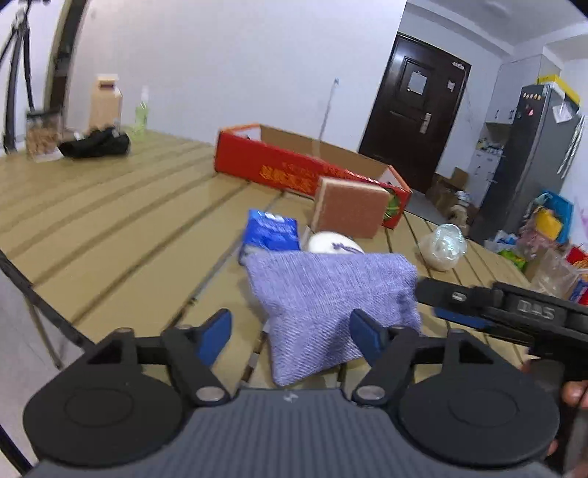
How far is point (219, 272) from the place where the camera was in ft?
0.751

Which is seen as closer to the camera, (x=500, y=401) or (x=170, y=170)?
(x=500, y=401)

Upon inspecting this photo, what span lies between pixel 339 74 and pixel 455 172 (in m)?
2.809

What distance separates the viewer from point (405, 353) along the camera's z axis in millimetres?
76

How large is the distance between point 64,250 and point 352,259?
25.1 cm

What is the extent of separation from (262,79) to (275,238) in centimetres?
160.5

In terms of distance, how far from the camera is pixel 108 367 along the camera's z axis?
6.2 cm

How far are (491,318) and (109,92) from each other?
73.6cm

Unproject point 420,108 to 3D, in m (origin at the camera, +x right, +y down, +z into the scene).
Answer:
(1.764, -1.897, 3.112)

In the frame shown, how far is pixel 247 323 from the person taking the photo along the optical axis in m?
0.189

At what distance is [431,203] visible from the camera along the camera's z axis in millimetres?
3230

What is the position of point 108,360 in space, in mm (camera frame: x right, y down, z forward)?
(-63, 39, 74)

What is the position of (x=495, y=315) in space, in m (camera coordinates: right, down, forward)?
(0.116, 0.039, 0.120)

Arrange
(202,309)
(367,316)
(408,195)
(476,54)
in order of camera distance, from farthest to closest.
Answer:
(476,54), (408,195), (202,309), (367,316)

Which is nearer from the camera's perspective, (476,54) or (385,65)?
(385,65)

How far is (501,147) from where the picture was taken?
7.826 feet

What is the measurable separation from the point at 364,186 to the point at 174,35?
2.052m

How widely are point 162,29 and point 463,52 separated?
12.205 ft

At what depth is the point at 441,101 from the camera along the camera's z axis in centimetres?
297.5

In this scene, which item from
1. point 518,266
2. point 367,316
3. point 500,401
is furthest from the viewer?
point 518,266

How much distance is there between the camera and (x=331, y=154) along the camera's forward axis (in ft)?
1.991

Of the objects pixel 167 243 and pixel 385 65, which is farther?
pixel 385 65

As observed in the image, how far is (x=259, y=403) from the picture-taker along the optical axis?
57mm
